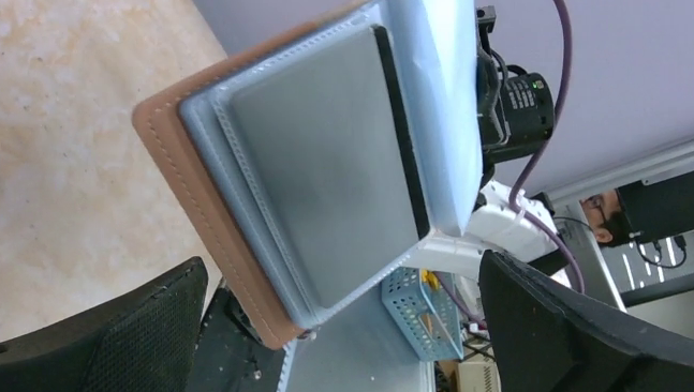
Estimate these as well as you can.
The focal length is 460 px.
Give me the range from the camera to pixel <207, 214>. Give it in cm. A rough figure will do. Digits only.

14

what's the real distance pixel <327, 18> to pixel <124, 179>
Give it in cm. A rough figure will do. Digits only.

32

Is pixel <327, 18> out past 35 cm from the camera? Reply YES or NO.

NO

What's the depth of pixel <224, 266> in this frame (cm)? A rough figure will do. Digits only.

15

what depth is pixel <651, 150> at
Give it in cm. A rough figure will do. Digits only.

75

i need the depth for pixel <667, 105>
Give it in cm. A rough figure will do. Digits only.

71

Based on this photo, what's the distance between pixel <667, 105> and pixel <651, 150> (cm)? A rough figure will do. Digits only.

8

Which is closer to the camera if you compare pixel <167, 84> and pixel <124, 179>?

pixel <124, 179>

